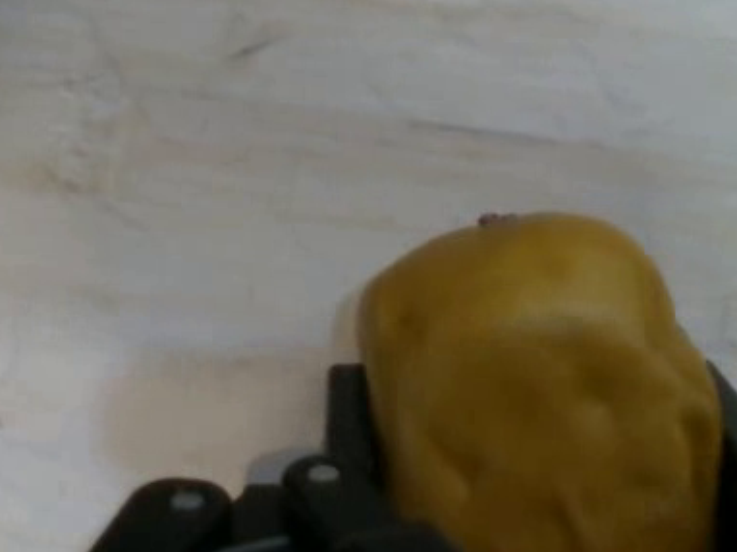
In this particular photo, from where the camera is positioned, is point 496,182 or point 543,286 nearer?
point 543,286

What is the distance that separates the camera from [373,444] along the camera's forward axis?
166 mm

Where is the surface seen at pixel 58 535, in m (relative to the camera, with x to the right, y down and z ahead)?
(-0.061, 0.051, 0.229)

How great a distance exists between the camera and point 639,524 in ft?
0.503

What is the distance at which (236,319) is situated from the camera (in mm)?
230

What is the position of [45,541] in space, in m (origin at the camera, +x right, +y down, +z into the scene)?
(-0.063, 0.052, 0.229)

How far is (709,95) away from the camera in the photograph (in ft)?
0.753

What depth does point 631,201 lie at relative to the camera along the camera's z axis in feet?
0.751

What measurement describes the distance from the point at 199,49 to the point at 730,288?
11.4 centimetres

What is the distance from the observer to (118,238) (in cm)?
23.2

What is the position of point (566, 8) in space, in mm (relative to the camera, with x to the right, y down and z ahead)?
(39, -53, 231)

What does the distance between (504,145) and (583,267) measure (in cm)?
7.0

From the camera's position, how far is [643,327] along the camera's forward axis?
160 mm

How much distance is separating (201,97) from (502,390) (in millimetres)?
105

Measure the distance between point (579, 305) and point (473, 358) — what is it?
1.6 cm

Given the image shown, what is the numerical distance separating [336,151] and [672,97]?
0.066 m

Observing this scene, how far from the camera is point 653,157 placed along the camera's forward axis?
0.752 ft

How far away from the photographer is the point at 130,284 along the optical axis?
0.231 meters

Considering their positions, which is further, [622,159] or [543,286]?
[622,159]
